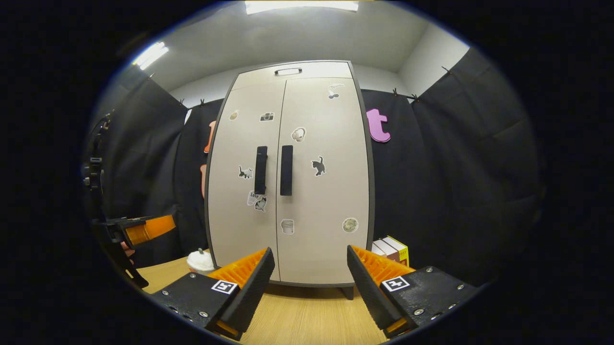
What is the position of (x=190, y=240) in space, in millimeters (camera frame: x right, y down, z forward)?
(-737, 460, 673)

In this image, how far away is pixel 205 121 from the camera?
875 millimetres

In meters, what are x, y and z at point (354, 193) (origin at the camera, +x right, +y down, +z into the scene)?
(0.126, 0.054, 0.402)

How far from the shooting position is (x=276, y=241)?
0.400 m

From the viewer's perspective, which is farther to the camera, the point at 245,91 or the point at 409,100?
the point at 409,100

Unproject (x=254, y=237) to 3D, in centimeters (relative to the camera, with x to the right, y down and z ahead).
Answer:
(-15.8, 20.8, 40.7)

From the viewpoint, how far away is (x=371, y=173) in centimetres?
40.9

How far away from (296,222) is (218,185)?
11.15 inches

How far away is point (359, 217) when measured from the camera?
391 millimetres

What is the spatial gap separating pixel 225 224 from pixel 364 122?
22.60 inches

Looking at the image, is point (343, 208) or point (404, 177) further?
point (404, 177)

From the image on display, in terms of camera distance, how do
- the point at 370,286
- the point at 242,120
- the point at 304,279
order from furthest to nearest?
1. the point at 242,120
2. the point at 304,279
3. the point at 370,286

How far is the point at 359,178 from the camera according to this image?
1.334 ft

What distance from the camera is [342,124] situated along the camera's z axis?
43.0cm

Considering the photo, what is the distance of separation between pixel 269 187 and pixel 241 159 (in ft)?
0.451

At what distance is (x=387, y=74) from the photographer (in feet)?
4.713

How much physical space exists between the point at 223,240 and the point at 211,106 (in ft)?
3.581

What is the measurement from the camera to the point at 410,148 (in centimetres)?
83.8

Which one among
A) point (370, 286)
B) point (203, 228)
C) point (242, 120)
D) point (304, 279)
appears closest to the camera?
point (370, 286)

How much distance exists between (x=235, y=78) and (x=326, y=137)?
1.870ft

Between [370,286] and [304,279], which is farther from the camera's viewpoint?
[304,279]

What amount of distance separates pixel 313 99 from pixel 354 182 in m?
0.332

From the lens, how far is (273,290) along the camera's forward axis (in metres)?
0.433
